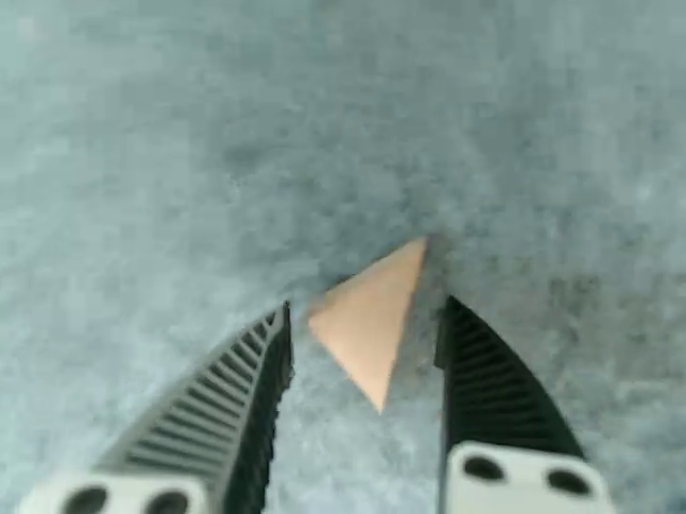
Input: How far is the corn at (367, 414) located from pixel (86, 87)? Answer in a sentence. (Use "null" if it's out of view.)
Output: null
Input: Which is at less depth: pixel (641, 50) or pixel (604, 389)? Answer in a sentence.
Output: Depth-wise, of pixel (641, 50) and pixel (604, 389), the nearer is pixel (641, 50).
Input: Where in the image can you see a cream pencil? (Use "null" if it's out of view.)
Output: null
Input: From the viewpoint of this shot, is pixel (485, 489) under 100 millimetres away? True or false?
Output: true
